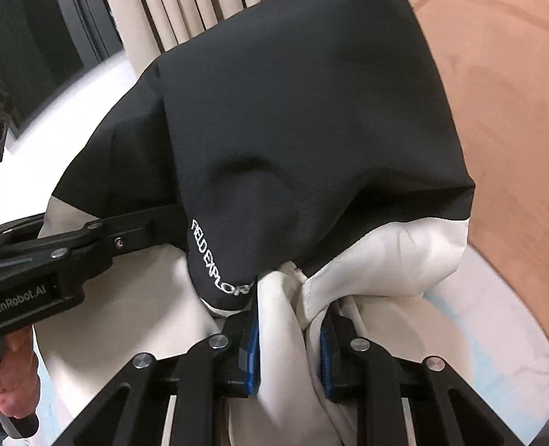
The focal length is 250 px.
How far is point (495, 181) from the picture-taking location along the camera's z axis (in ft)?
0.744

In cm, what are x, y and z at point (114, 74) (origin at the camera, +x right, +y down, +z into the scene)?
(-61.6, -56.7, 68.4)

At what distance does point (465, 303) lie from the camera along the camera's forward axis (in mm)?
268

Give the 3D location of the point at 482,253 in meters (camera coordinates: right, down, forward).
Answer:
(0.320, 0.044, 0.289)

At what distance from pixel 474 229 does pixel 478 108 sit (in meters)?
0.185

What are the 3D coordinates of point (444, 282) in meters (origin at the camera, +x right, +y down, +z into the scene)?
(0.246, 0.085, 0.298)

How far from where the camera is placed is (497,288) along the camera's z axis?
0.828ft

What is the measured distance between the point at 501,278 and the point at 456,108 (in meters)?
0.258

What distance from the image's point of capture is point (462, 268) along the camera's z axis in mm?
297

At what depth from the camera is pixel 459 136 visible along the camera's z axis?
0.256 metres

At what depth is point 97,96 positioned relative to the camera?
0.704 meters

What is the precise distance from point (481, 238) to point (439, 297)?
0.376 ft

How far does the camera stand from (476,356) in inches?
8.63

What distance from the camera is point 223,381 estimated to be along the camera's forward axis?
6.5 centimetres

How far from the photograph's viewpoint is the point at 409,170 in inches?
2.99

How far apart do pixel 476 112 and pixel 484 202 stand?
0.125 metres
